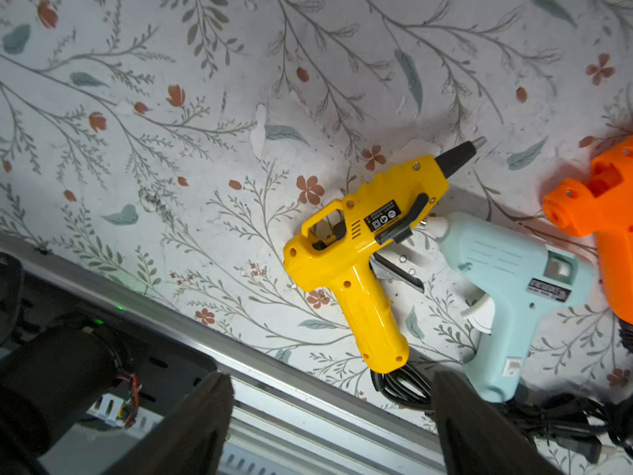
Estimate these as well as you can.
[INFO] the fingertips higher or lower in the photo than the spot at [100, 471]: higher
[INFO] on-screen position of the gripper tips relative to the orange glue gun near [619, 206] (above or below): below
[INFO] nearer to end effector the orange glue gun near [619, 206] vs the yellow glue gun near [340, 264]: the yellow glue gun
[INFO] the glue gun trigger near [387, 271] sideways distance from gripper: right: 3.3cm
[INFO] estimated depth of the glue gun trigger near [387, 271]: 18.3cm
